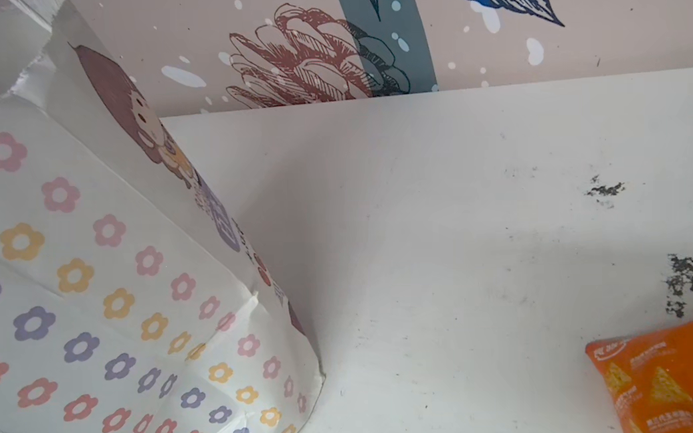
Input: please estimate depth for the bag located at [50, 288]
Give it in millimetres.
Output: About 199 mm
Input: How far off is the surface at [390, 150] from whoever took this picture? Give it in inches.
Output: About 18.9 in
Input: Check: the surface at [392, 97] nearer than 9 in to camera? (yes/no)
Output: No
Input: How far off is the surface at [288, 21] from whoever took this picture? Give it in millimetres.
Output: About 543 mm
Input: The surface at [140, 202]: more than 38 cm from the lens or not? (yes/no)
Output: No
